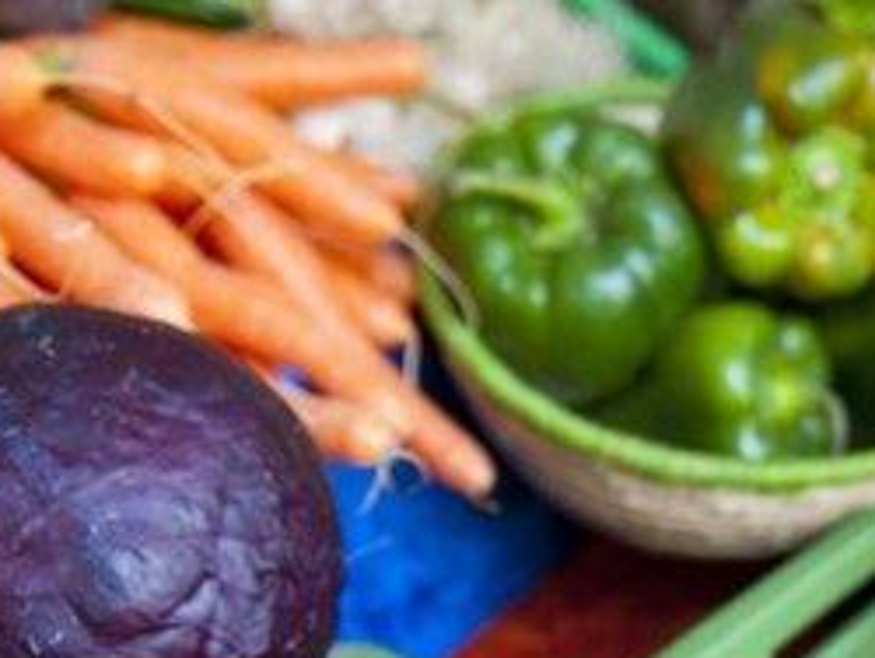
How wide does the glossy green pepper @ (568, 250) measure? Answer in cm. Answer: I'd put it at 11.1 cm.
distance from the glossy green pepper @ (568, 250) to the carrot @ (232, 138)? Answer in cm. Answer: 13.4 cm or so.
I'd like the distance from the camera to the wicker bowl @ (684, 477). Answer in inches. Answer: I'd estimate 44.9 in.
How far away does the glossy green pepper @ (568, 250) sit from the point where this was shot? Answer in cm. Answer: Depth: 117.9 cm.
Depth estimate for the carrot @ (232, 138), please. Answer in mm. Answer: It's about 1155 mm away.
